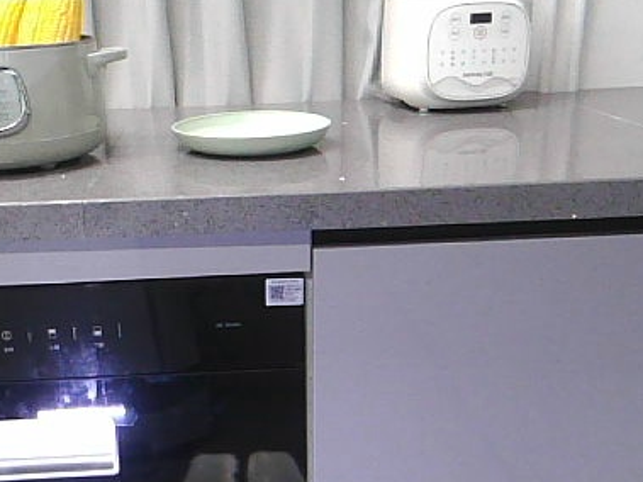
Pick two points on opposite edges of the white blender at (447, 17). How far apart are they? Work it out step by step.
True span: about 21.4 cm
Edges: (384, 17), (528, 17)
Span in the image = 528 - 384 = 144 px
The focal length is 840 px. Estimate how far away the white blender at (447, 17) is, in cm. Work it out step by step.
Distance = focal length * true span / span in the image = 840 * 21.4 / 144 = 124.8 cm
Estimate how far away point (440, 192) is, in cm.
84.3
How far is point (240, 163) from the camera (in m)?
0.975
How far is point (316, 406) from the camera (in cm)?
94.1
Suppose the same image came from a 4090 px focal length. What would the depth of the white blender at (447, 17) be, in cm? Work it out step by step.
Distance = focal length * true span / span in the image = 4090 * 21.4 / 144 = 607.8 cm
